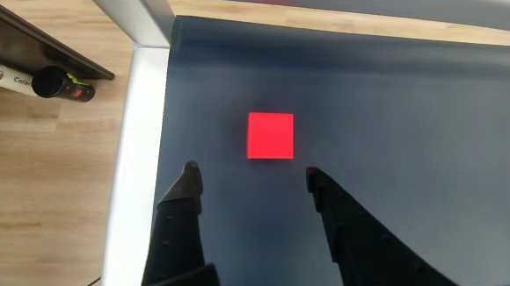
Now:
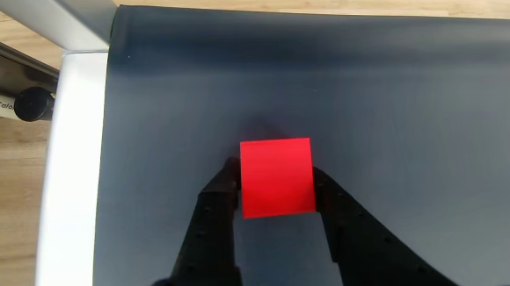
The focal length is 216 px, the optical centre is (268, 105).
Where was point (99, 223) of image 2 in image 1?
[161, 163]
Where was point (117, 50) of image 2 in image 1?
[176, 47]
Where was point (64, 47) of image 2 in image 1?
[137, 42]
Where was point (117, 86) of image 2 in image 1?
[174, 73]
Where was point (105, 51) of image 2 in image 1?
[168, 47]
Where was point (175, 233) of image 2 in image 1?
[210, 175]
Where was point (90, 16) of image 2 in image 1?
[164, 24]
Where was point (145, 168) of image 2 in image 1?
[192, 130]
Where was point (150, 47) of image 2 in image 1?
[198, 47]
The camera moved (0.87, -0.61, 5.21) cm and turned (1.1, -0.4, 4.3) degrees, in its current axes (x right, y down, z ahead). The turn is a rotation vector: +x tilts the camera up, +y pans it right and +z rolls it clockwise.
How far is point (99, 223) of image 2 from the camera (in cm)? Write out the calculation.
In image 1: (161, 163)
Lens distortion: small
Without the rotation = (161, 163) rotated by (-1.1, 0.4, -4.3) degrees = (167, 175)
Parallax in x = 167 - 99 = 68 px
Pixels from centre = 167 - 268 = -101 px
Depth = (focal length · move right - pixels from centre · move ahead) / parallax = (216 · 0.87 - (-101) · 5.21) / 68 = (187.92 - (-526.21)) / 68 = 714.13 / 68 = 10.5 cm
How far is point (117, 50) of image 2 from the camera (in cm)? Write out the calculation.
In image 1: (176, 47)
Lens distortion: small
Without the rotation = (176, 47) rotated by (-1.1, 0.4, -4.3) degrees = (174, 59)
Parallax in x = 174 - 117 = 57 px
Pixels from centre = 174 - 268 = -94 px
Depth = (focal length · move right - pixels from centre · move ahead) / parallax = (216 · 0.87 - (-94) · 5.21) / 57 = (187.92 - (-489.74)) / 57 = 677.66 / 57 = 11.9 cm
